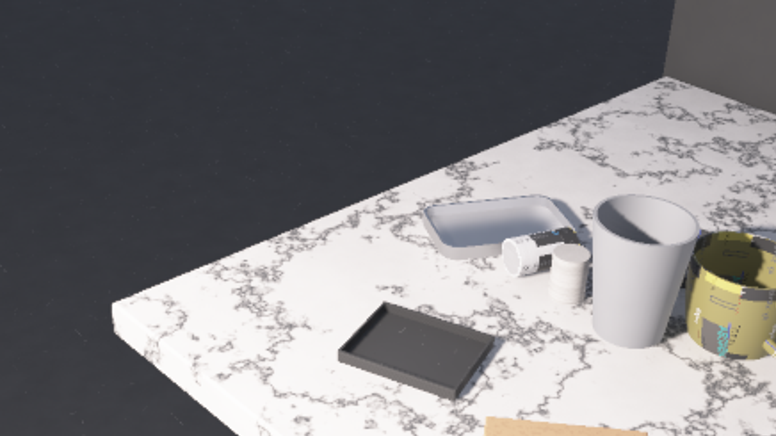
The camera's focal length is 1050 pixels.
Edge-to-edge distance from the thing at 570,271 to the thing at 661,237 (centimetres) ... 1.4
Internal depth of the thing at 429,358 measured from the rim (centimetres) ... 0.8
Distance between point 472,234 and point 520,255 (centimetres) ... 8.5
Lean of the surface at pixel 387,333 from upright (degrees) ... 90
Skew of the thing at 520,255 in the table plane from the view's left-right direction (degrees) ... 24
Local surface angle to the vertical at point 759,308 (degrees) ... 2
